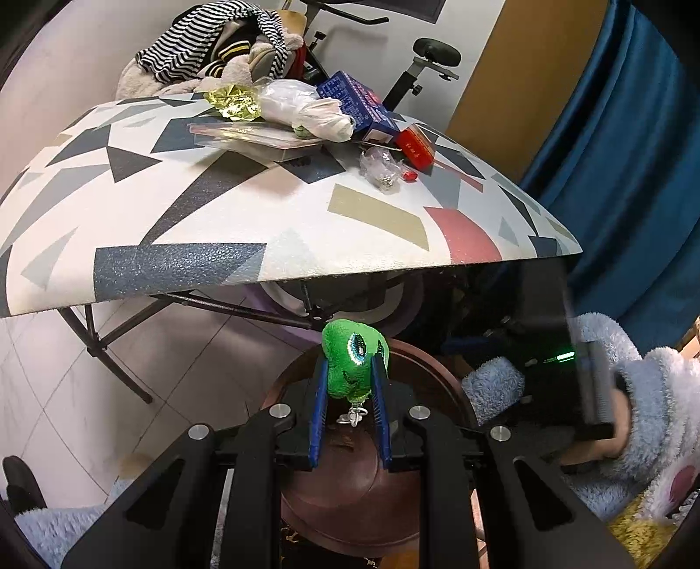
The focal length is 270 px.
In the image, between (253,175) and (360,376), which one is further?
(253,175)

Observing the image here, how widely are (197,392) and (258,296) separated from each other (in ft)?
0.91

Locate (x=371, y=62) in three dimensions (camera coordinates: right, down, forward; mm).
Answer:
(126, -1191, 1030)

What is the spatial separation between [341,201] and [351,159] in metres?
0.10

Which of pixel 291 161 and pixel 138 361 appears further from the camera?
pixel 138 361

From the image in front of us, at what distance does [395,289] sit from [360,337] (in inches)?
18.79

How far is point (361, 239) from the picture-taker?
7.48 inches

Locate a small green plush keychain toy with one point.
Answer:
(355, 366)

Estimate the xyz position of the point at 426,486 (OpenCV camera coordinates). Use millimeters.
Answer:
(18, 46, 49)

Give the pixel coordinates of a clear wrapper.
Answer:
(381, 169)

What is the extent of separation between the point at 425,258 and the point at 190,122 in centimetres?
35.8

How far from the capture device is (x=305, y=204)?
19.9cm

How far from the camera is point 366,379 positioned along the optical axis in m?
0.12

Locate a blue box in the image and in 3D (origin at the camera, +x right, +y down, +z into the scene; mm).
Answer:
[357,103], at (10, -197, 234)

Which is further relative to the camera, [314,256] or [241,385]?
[241,385]

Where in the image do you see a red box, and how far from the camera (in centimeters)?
(416, 145), 30.1 centimeters

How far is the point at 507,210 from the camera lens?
34.7 cm

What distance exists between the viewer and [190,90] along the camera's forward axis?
1.790ft

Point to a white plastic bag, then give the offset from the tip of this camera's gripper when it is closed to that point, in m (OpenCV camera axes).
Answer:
(306, 110), offset (-0.039, -0.208, 0.084)

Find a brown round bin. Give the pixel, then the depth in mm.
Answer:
[433, 372], 322 mm

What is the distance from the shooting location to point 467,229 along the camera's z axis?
0.25 meters

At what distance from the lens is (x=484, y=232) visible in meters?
0.27

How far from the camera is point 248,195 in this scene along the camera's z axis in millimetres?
188
